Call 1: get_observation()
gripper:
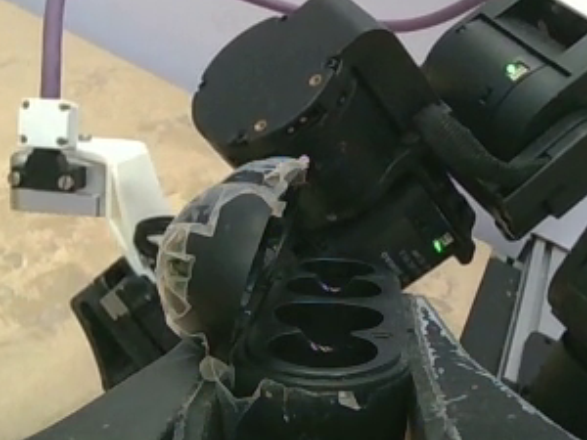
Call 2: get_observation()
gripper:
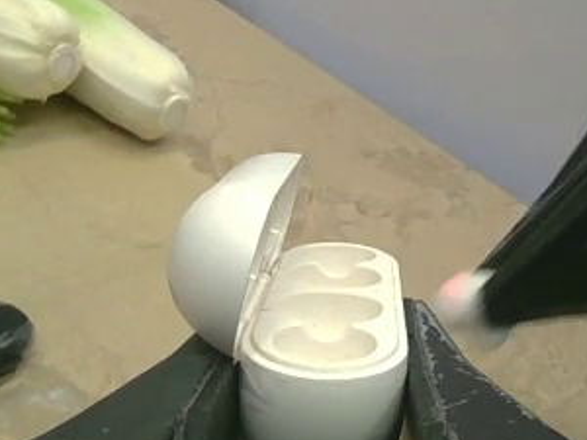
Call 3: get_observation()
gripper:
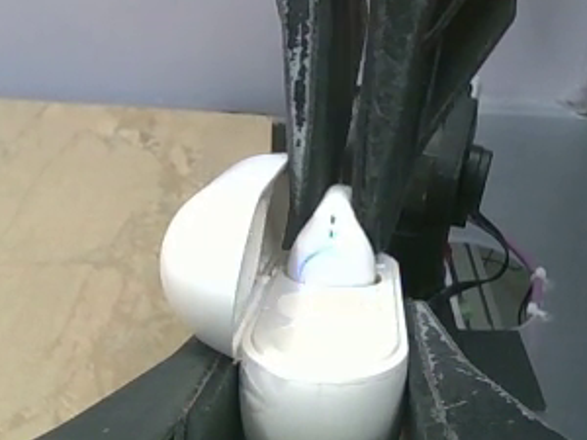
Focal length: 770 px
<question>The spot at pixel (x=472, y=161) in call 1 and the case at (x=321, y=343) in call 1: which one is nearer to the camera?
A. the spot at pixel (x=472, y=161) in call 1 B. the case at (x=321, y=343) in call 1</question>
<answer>B</answer>
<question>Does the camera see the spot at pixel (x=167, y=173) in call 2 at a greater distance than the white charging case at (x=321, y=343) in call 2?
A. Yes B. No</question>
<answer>A</answer>
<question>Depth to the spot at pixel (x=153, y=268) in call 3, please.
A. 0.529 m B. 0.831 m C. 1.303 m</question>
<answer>A</answer>
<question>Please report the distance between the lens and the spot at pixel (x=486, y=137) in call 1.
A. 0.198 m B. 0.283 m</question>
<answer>B</answer>
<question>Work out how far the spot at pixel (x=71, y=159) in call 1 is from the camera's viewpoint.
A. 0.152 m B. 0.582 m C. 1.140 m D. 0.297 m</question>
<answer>D</answer>
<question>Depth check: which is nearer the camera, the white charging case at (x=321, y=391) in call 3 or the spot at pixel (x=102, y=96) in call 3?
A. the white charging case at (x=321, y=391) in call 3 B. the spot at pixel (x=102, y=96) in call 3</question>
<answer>A</answer>
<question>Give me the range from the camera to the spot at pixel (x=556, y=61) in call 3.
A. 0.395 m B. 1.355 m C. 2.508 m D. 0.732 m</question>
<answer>D</answer>
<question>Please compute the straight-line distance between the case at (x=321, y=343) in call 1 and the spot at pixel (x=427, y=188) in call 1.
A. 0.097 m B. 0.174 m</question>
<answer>B</answer>
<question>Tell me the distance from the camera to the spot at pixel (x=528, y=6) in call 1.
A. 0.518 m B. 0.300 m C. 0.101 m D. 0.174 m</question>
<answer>B</answer>
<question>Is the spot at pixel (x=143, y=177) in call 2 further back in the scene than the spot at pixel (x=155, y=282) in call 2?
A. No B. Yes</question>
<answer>B</answer>
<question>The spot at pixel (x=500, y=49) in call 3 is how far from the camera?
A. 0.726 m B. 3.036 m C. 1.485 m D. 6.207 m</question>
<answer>A</answer>
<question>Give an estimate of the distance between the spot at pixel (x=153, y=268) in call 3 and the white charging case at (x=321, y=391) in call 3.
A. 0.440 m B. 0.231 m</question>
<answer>A</answer>
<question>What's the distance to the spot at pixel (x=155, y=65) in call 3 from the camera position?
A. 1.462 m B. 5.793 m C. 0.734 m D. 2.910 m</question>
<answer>C</answer>
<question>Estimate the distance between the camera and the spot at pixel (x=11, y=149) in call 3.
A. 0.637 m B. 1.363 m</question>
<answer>A</answer>
